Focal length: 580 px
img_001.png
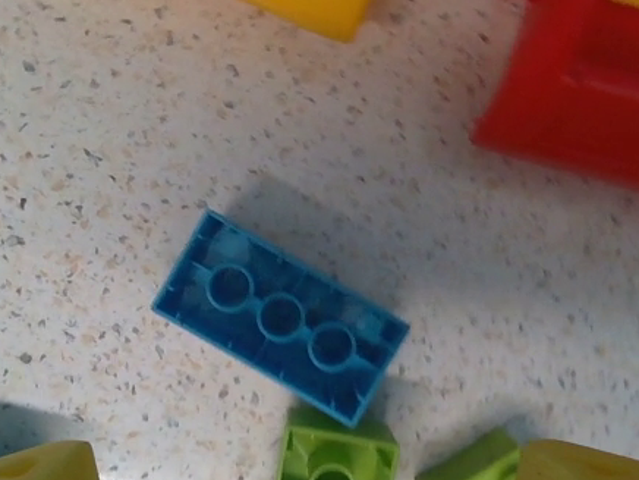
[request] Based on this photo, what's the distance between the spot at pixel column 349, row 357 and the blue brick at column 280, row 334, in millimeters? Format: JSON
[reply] {"answer_mm": 20}
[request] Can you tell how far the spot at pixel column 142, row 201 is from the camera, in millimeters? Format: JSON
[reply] {"answer_mm": 176}
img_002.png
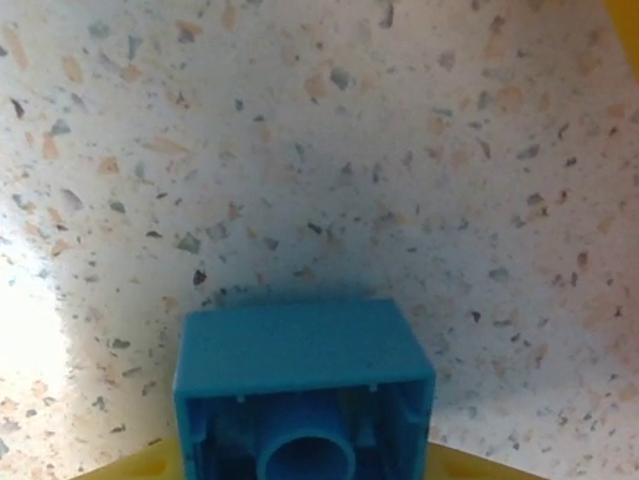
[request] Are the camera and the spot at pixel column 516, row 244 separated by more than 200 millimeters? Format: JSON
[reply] {"answer": false}
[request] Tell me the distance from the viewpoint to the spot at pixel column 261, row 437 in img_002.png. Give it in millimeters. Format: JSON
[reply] {"answer_mm": 73}
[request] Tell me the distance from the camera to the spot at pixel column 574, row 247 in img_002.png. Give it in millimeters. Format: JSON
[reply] {"answer_mm": 98}
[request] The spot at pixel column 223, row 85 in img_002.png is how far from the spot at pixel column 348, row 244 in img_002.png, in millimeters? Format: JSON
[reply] {"answer_mm": 30}
